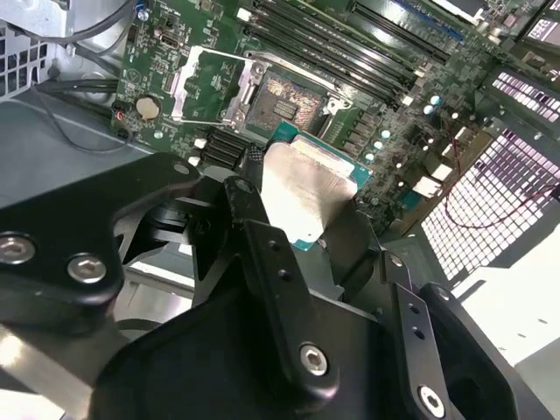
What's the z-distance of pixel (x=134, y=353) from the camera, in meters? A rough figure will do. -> around 0.06 m
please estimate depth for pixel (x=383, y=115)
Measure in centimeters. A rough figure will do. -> around 31 cm
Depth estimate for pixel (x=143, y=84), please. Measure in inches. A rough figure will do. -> around 12 in
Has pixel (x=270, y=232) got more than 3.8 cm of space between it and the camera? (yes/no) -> yes
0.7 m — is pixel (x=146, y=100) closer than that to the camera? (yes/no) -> yes
